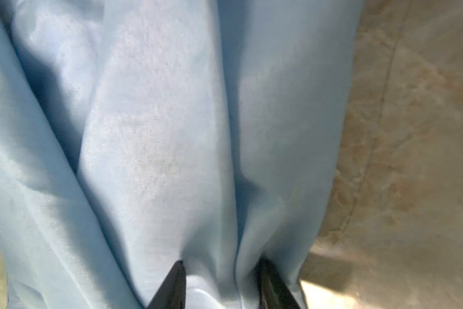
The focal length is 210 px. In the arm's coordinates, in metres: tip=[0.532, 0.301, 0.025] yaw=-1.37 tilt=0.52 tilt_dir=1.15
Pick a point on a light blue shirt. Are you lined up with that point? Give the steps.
Light blue shirt: pixel (160, 138)
Going straight down, the gripper lands at: (229, 253)
Gap right in the picture ≈ -0.023 m
Gap up in the picture ≈ 0.057 m
Picture right, in the arm's axes = (cos(yaw), sin(yaw)) = (cos(-1.37), sin(-1.37)) = (0.199, -0.980)
Picture up, in the arm's axes = (-sin(yaw), cos(yaw)) = (0.980, 0.199)
Move = gap right · picture right + gap up · picture up = -0.023 · (0.199, -0.980) + 0.057 · (0.980, 0.199) = (0.051, 0.034) m
New position = tip + move = (0.532, 0.301) + (0.051, 0.034) = (0.583, 0.335) m
Length of the move = √(0.051² + 0.034²) = 0.061 m
Lined up (within 0.02 m)? 0.061 ≥ 0.02, so no
